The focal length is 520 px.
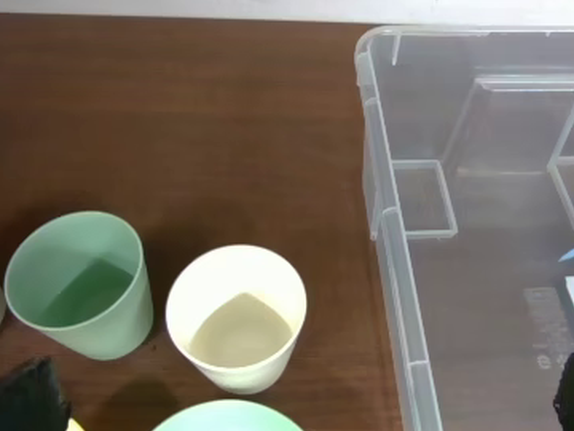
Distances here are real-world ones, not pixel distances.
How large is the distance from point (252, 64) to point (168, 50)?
3.67 inches

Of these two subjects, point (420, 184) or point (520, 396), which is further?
point (420, 184)

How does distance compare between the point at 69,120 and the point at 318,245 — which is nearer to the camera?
the point at 318,245

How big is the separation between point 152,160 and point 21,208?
0.112 metres

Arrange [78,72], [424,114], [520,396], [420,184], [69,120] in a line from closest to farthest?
[520,396], [424,114], [420,184], [69,120], [78,72]

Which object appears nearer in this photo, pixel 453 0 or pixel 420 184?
pixel 420 184

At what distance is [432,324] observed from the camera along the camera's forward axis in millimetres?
376

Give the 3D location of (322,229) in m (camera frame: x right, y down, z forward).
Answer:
(0.030, 0.011, 0.424)

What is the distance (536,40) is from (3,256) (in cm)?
42.9

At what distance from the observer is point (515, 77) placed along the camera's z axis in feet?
1.240

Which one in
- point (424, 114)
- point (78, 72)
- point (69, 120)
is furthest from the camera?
point (78, 72)

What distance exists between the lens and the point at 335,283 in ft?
1.299

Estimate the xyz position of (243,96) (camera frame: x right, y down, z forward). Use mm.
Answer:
(-42, -118, 513)

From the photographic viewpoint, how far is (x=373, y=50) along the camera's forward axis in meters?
0.350

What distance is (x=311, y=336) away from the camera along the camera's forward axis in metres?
0.373

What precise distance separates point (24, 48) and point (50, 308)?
1.109 feet

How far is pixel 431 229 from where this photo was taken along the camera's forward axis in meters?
0.421

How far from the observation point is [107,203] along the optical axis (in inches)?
17.32

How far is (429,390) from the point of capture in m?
0.218

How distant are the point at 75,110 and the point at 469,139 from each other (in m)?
0.364

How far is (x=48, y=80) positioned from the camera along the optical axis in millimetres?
527

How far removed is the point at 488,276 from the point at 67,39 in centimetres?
49.0

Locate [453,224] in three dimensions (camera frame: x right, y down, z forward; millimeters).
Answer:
(139, 7, 423)
